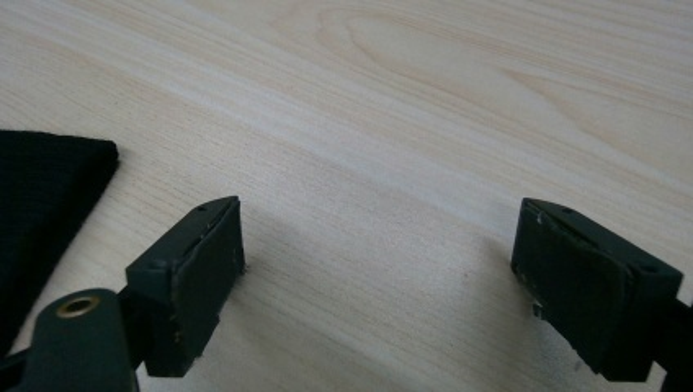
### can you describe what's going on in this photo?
it's a close view of a pale wood-grain surface, with dark gripper parts reaching in from the bottom. a black, fabric-looking item lies at the left edge, and the surface between the gripper's jaws is empty.

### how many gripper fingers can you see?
two fingers

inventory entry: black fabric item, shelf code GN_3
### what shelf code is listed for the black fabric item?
the shelf code listed is GN_3.

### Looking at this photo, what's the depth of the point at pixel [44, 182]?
about 106 mm

